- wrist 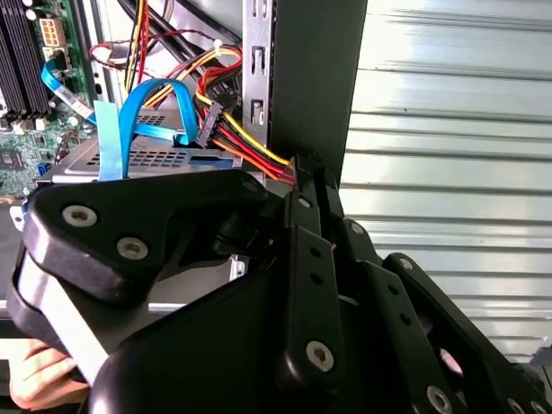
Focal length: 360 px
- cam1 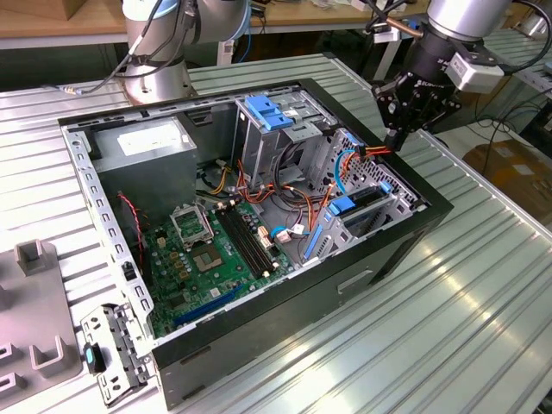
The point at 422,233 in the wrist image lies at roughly 41.8 cm from the camera.
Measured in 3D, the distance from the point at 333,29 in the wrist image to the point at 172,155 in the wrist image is 13.6 cm.
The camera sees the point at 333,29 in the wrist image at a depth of 14.1 cm.
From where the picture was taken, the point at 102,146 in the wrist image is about 12.9 cm away.
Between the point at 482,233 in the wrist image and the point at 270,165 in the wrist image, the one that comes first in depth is the point at 270,165 in the wrist image.
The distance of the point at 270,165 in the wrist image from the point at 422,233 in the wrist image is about 31.2 cm.
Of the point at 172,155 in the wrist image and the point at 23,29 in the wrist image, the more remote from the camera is the point at 23,29 in the wrist image.
